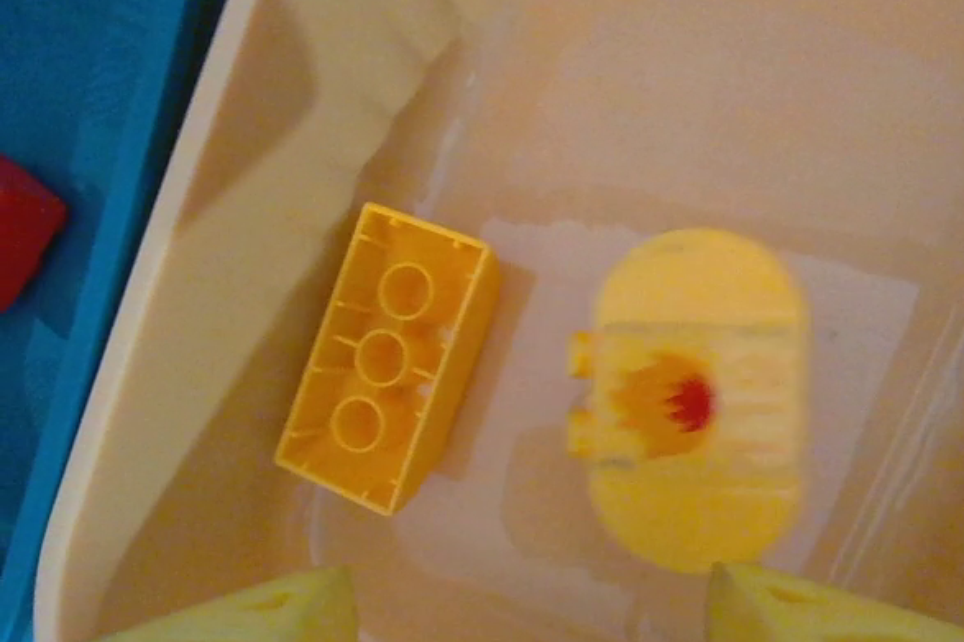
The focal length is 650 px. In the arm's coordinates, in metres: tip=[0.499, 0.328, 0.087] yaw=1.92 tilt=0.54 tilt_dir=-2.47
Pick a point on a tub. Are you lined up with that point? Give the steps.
Tub: pixel (183, 337)
Where the gripper would land: (577, 515)
Offset right in the picture: about -0.066 m
Offset up in the picture: about 0.041 m
Picture right, in the arm's axes = (cos(yaw), sin(yaw)) = (cos(1.92), sin(1.92)) = (-0.342, 0.940)
Picture up, in the arm's axes = (-sin(yaw), cos(yaw)) = (-0.940, -0.342)
Move = offset right * picture right + offset up * picture up = -0.066 * (-0.342, 0.940) + 0.041 * (-0.940, -0.342) = (-0.016, -0.076) m
New position = tip + move = (0.499, 0.328) + (-0.016, -0.076) = (0.483, 0.252) m
Length of the move = sqrt((-0.016)^2 + (-0.076)^2) = 0.078 m
Lined up (within 0.02 m)? 0.078 >= 0.02, so no
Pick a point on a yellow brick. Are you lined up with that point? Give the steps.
Yellow brick: pixel (388, 358)
Where the gripper would land: (577, 515)
Offset right in the picture: about -0.039 m
Offset up in the picture: about 0.038 m
Picture right, in the arm's axes = (cos(yaw), sin(yaw)) = (cos(1.92), sin(1.92)) = (-0.342, 0.940)
Picture up, in the arm's axes = (-sin(yaw), cos(yaw)) = (-0.940, -0.342)
Move = offset right * picture right + offset up * picture up = -0.039 * (-0.342, 0.940) + 0.038 * (-0.940, -0.342) = (-0.022, -0.050) m
New position = tip + move = (0.499, 0.328) + (-0.022, -0.050) = (0.477, 0.278) m
Length of the move = sqrt((-0.022)^2 + (-0.050)^2) = 0.055 m
Lined up (within 0.02 m)? 0.055 >= 0.02, so no
